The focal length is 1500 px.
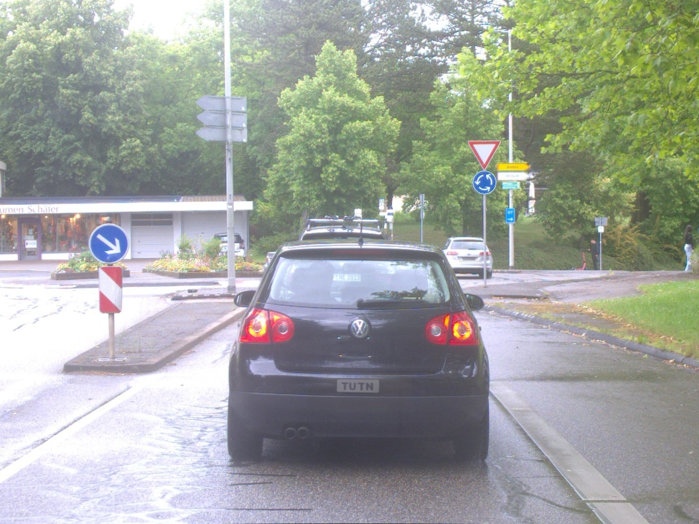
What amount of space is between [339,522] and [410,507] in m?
0.54

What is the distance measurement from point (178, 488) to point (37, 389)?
18.5 ft

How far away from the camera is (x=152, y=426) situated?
1164 cm

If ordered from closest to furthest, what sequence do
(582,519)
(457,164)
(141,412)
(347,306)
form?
(582,519) < (347,306) < (141,412) < (457,164)

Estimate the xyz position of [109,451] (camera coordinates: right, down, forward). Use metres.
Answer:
(-1.65, 1.30, 10.30)

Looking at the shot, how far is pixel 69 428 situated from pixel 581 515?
15.1ft

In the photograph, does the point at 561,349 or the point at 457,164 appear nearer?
the point at 561,349

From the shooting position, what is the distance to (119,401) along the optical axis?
43.3 ft

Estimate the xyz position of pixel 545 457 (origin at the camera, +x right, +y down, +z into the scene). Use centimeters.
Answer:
(136, 135, 1043)

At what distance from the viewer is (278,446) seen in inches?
376

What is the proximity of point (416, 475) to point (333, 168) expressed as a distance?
64.4 meters

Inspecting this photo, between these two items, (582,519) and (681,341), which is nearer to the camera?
(582,519)

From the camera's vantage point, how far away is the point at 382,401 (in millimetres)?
9204

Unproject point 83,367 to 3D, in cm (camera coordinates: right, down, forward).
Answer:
(-283, 112, 1591)

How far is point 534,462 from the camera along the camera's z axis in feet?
33.6

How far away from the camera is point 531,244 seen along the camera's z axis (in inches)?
3067

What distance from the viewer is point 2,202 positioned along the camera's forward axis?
259 ft

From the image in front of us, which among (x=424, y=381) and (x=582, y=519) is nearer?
(x=582, y=519)

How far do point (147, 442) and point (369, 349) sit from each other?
2.44 metres

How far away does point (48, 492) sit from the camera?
8703mm

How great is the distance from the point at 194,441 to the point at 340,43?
6406 cm

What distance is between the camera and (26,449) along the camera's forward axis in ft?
34.4

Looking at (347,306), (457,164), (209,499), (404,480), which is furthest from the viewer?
(457,164)
